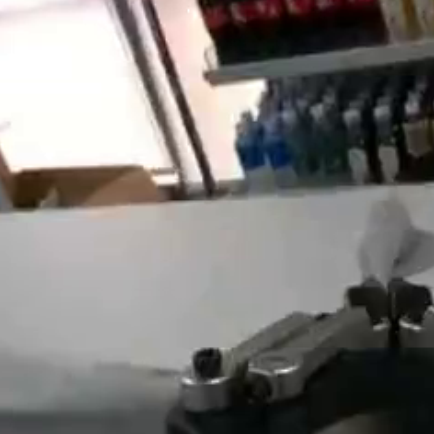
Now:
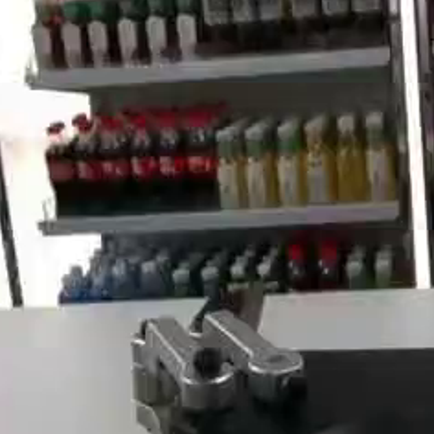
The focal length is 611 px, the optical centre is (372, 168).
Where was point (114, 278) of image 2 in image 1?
[285, 123]
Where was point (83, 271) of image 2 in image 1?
[253, 117]
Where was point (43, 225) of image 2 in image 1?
[208, 75]
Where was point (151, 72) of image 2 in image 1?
out of view
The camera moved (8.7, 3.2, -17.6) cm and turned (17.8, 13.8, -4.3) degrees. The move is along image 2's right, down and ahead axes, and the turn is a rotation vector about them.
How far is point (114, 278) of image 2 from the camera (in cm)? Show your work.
Same point in image 1: (285, 123)
Lens distortion: small
Corrected for the turn = (285, 123) rotated by (-17.8, -13.8, 4.3) degrees = (117, 307)
Shift in y = 307 − 278 = 29 px
Pixels from centre = 307 − 168 = 139 px
Depth = (focal length × move down − pixels from centre × move ahead) / shift = (611 × 3.2 − 139 × (-17.6)) / 29 = (1955.2 − (-2446.4)) / 29 = 4401.6 / 29 = 151.8 cm
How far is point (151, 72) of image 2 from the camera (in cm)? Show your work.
Same point in image 1: out of view, so can't triangulate
Depth ≈ 145.4 cm
